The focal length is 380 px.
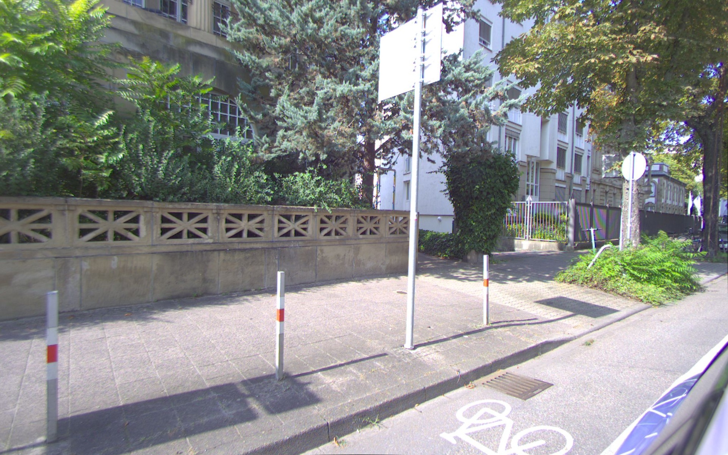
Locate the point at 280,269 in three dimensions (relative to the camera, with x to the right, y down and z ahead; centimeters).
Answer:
(-137, 78, 659)

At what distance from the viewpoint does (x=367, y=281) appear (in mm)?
7284

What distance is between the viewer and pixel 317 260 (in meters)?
7.08

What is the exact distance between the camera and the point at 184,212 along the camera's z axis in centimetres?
556

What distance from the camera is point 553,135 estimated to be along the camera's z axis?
27.5 meters

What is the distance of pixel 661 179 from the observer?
54905 millimetres

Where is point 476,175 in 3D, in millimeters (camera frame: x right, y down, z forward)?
(3185, -1254, 10226)

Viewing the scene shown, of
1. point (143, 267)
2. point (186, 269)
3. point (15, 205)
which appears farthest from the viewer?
point (186, 269)

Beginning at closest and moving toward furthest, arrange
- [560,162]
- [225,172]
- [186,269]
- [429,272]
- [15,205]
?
1. [15,205]
2. [186,269]
3. [225,172]
4. [429,272]
5. [560,162]

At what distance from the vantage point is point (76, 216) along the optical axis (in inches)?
185

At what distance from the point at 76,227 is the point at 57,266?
1.64ft

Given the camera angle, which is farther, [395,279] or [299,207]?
[395,279]

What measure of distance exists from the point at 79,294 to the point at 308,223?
11.6ft

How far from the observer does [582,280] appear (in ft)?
27.4

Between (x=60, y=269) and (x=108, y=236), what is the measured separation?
1482 millimetres

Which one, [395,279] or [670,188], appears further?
[670,188]

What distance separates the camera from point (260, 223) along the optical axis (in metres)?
6.38

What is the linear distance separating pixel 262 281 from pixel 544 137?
88.7ft

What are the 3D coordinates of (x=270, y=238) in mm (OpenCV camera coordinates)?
(-1526, 258, 6459)

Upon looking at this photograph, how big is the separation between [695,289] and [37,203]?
469 inches

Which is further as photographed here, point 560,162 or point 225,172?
point 560,162

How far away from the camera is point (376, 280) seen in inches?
299

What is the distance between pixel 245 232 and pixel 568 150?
30941 millimetres
